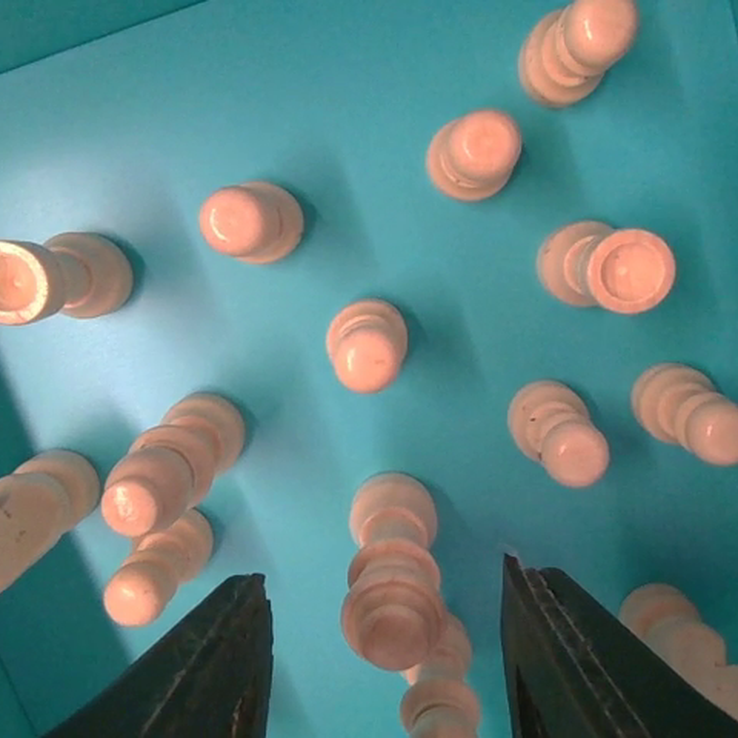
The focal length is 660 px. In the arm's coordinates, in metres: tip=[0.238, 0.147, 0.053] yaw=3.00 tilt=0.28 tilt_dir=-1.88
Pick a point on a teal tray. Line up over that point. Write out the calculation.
Teal tray: at (655, 154)
Where the gripper would land: (400, 608)
Error right in the image ≈ 0.052 m
Error up in the image ≈ 0.069 m
Image right, in the arm's axes = (cos(yaw), sin(yaw)) = (cos(3.00), sin(3.00)) = (-0.990, 0.141)
Image up, in the arm's axes = (-sin(yaw), cos(yaw)) = (-0.141, -0.990)
Move = error right × image right + error up × image up = 0.052 × (-0.990, 0.141) + 0.069 × (-0.141, -0.990) = (-0.061, -0.061) m
Goal = tip + move = (0.238, 0.147) + (-0.061, -0.061) = (0.177, 0.086) m
Distance to move = √((-0.061)² + (-0.061)²) = 0.086 m
Lined up already (within 0.02 m)? 0.086 ≥ 0.02, so no
